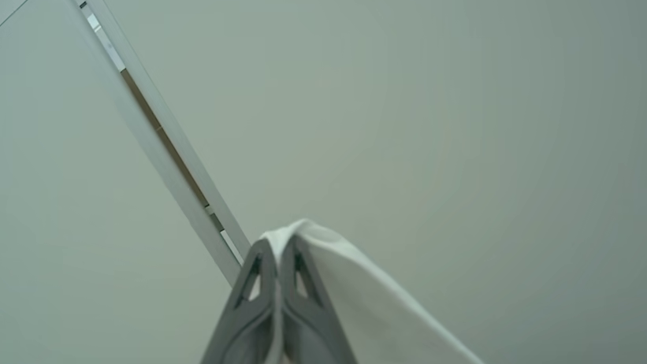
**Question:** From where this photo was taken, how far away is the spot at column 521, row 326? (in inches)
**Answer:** 28.9 in

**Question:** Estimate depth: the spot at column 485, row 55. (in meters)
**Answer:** 0.668 m

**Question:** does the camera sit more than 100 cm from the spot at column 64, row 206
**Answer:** no

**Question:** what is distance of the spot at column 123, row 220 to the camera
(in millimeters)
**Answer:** 718 mm

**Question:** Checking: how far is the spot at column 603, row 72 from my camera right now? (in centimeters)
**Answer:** 66.4 cm

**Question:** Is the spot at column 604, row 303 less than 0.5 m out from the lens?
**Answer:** no

